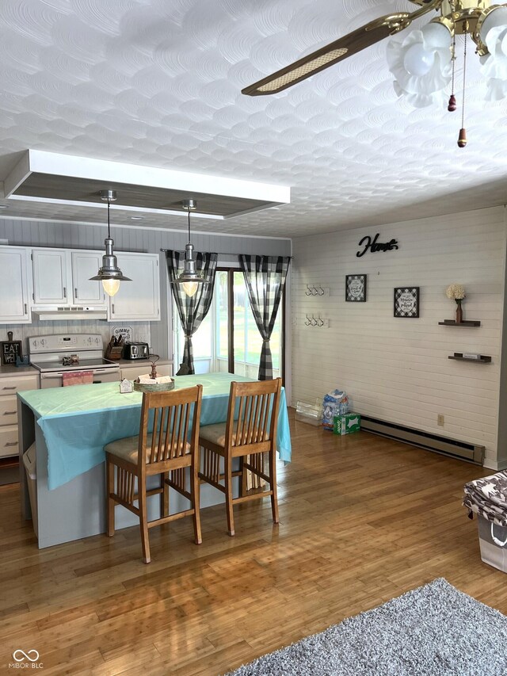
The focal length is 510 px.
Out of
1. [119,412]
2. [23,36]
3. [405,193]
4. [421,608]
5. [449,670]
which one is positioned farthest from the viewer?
[405,193]

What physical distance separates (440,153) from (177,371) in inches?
178

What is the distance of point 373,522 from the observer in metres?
3.81

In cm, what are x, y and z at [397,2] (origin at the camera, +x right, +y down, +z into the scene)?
(46, -108, 162)

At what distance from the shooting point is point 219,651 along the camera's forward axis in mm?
2428

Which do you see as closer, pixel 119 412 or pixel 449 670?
pixel 449 670

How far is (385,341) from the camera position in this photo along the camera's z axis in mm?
6125

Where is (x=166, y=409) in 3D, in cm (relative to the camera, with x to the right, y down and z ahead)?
(-63, 52, 366)

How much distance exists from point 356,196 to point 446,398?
2.42 m

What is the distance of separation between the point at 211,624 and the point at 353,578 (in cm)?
93

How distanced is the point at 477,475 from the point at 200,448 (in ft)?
8.93

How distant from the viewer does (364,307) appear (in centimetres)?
641

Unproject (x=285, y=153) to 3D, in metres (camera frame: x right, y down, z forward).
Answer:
(0.20, -1.14, 3.12)

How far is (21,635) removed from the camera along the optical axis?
2.54 m

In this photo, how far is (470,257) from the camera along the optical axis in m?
5.12

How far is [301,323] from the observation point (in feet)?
24.5

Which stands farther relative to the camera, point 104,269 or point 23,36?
point 104,269

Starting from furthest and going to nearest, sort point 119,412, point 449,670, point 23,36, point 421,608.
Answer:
1. point 119,412
2. point 421,608
3. point 449,670
4. point 23,36

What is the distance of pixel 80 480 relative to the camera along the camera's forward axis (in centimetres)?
354

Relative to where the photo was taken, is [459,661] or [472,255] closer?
[459,661]

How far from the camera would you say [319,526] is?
375cm

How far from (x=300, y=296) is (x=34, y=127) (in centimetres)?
515

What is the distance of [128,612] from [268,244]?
17.8 feet
